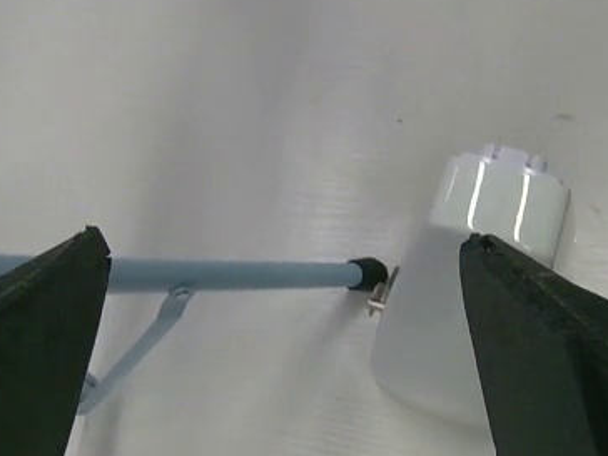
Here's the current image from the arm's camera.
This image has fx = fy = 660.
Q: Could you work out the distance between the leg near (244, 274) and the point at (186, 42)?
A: 244 mm.
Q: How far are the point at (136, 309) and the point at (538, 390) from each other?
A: 341 mm.
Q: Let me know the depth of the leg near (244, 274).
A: 290 mm.
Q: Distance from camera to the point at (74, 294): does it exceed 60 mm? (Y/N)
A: Y.
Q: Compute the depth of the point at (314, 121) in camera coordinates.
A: 431 mm.
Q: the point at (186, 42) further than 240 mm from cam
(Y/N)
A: Y.
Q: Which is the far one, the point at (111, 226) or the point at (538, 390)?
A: The point at (111, 226).
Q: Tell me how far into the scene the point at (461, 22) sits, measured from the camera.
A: 434 mm.
